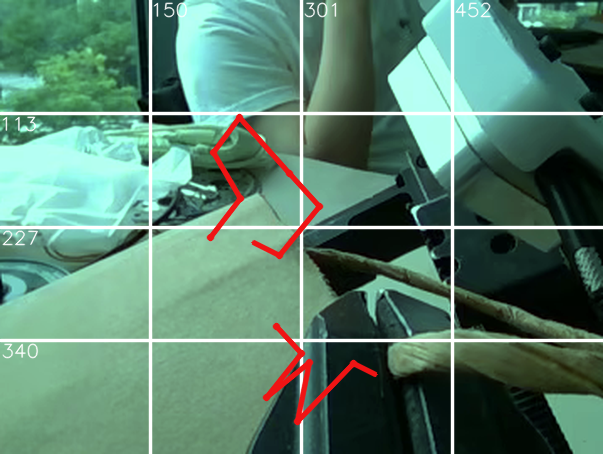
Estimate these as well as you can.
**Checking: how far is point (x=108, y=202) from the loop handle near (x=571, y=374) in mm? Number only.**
526

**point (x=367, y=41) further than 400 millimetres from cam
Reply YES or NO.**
YES

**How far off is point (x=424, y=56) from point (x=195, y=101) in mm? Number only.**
775

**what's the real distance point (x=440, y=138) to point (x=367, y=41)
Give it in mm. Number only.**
752

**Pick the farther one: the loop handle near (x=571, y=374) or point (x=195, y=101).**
point (x=195, y=101)

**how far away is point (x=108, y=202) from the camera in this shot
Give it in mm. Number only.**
557

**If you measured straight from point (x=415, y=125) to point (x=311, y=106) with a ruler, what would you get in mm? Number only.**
740

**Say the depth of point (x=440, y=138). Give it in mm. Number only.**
116

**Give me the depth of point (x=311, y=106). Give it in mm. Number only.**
852

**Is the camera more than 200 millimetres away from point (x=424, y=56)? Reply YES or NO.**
NO

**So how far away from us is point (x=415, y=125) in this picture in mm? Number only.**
124

